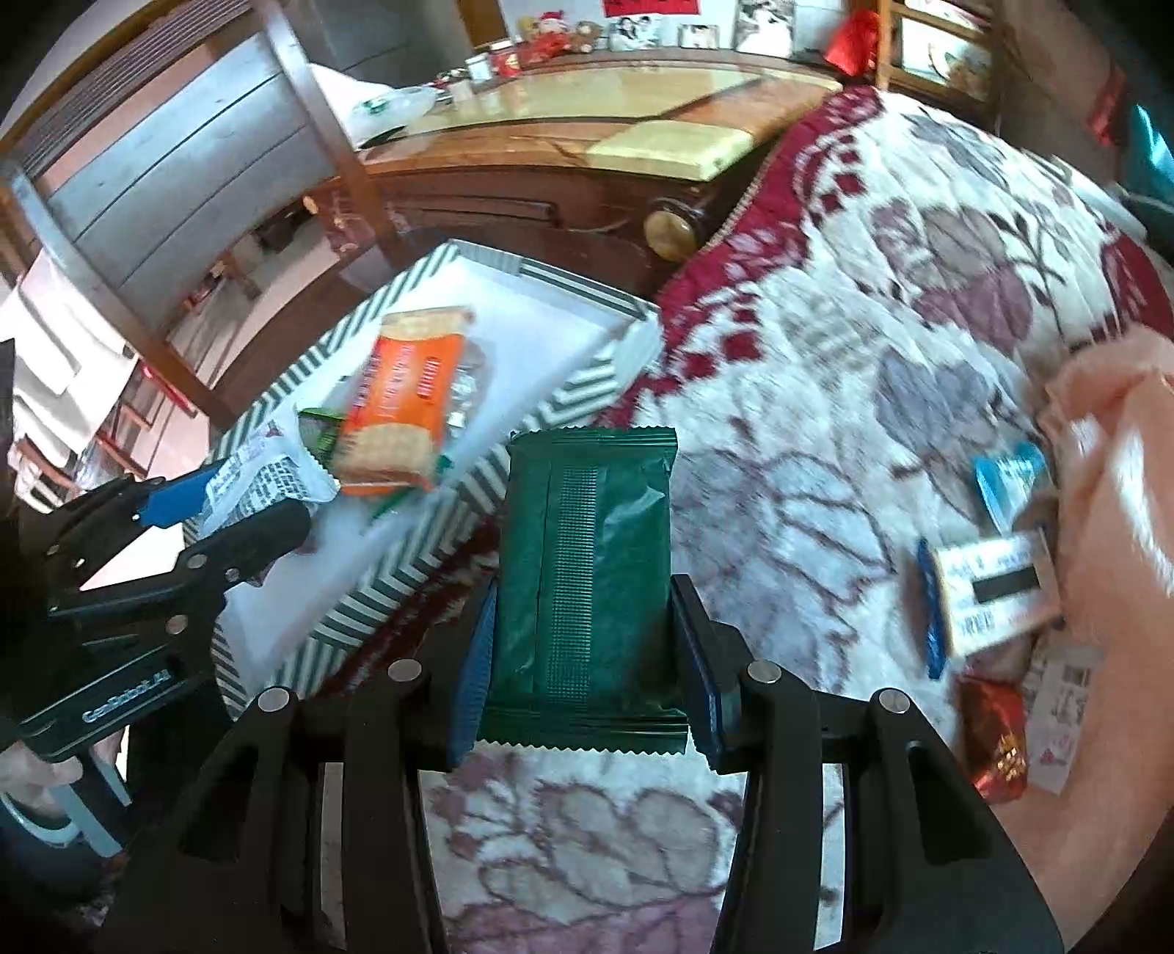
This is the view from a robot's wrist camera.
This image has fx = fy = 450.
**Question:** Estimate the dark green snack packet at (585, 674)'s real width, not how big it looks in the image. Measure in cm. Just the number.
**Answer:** 4.3

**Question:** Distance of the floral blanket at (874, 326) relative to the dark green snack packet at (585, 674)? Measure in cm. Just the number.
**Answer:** 30.6

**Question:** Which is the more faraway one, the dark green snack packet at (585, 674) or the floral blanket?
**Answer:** floral blanket

